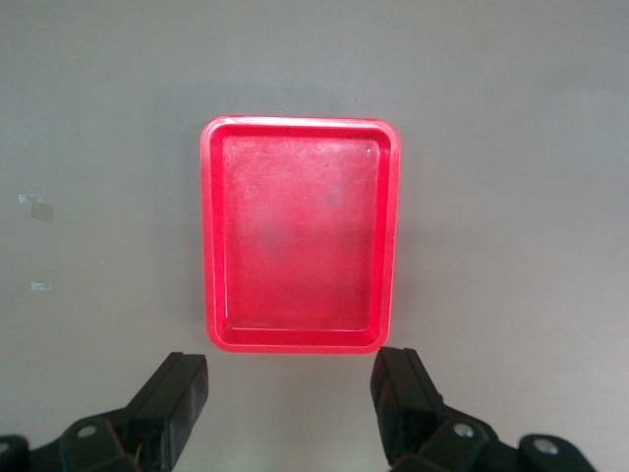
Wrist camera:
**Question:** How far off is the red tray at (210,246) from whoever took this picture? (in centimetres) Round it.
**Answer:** About 52 cm.

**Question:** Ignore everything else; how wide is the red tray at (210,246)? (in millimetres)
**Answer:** 264 mm, roughly.

